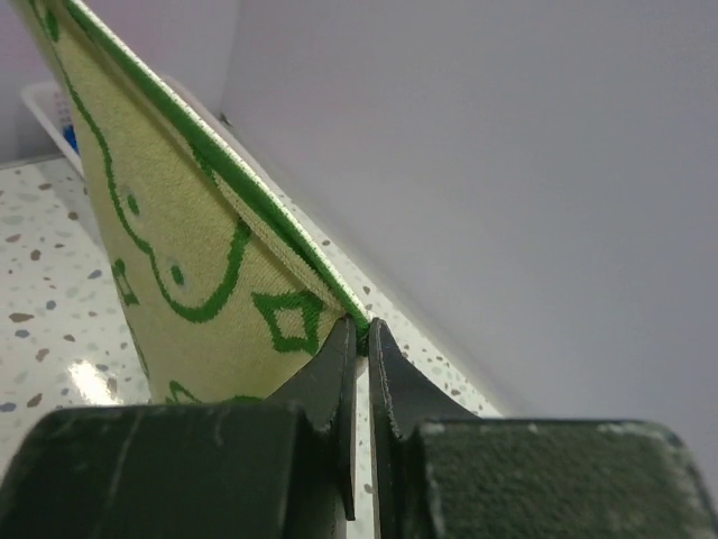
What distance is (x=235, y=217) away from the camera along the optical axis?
16.6cm

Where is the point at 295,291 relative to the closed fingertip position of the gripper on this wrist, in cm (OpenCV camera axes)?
(-2.5, -1.3, 0.9)

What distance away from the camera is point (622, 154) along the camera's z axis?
0.546 meters

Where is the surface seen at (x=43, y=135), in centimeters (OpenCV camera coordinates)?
(-57.4, -24.9, 77.0)

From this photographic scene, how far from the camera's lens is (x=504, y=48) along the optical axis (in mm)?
584

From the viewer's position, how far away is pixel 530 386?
30.80 inches

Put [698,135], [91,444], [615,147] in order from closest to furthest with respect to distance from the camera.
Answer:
1. [91,444]
2. [698,135]
3. [615,147]

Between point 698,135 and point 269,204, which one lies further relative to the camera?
point 698,135

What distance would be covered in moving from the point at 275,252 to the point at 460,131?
22.97 inches

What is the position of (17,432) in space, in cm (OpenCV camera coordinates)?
(-40.8, 18.2, 50.8)

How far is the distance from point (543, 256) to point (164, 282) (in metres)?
0.582

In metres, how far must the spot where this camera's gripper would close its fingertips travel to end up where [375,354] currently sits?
0.041

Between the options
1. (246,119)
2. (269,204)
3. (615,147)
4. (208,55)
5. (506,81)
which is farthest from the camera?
(246,119)

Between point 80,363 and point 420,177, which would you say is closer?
point 80,363

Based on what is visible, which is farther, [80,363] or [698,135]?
[80,363]

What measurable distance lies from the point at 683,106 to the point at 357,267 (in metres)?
0.574

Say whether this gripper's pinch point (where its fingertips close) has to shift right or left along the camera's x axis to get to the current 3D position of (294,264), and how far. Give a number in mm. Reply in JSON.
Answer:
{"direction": "left", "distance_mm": 24}

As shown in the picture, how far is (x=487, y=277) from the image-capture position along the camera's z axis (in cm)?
74.8

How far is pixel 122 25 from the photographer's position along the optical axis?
0.745 m

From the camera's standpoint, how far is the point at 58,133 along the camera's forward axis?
68.5 cm

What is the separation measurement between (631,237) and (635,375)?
217mm

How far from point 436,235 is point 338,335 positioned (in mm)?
675

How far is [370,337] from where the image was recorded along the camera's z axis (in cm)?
12.5

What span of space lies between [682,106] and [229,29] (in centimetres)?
82.1

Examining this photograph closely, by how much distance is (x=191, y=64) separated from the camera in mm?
895

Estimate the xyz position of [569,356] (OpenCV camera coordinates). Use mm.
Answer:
(324, 129, 707)

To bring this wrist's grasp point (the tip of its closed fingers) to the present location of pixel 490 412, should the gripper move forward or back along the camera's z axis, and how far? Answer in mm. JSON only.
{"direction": "back", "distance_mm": 116}
